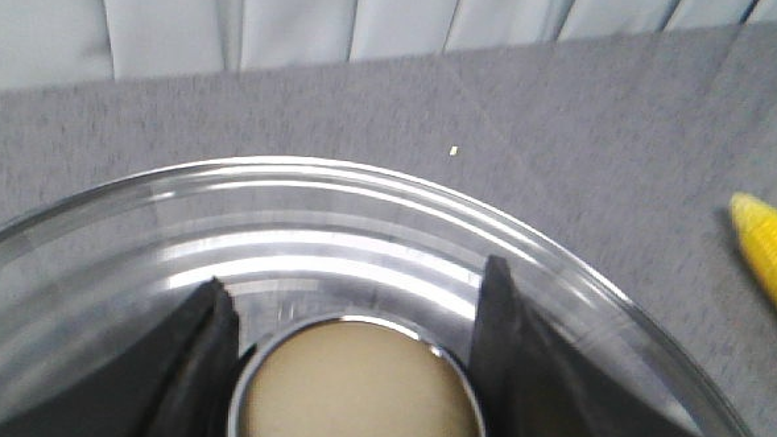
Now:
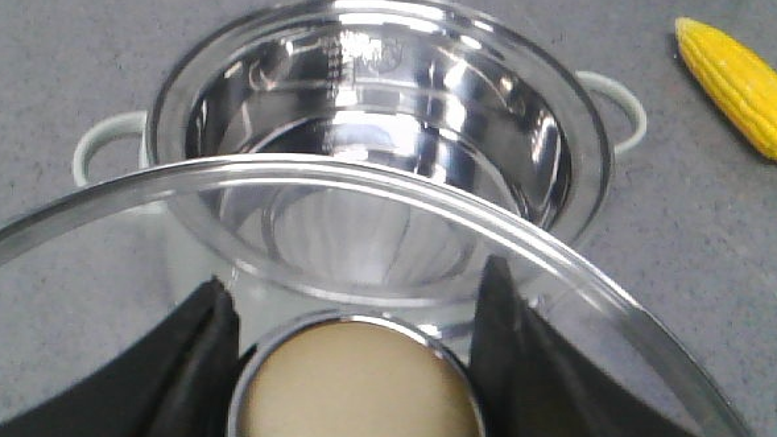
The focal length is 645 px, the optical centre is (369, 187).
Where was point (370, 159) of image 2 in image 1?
out of view
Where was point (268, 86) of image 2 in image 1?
hidden
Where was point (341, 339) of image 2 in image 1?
moved
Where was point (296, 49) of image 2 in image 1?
hidden
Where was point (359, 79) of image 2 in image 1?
hidden
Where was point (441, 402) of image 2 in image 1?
moved
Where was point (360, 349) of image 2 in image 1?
moved
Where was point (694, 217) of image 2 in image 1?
out of view
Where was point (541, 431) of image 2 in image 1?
on the gripper
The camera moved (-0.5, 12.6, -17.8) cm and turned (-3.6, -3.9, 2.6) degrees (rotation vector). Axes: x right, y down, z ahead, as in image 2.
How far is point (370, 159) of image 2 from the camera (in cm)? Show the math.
In image 1: out of view, so can't triangulate
Depth ~ 43.7 cm
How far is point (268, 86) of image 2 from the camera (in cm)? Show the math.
In image 1: hidden, so can't triangulate
Depth ~ 40.1 cm
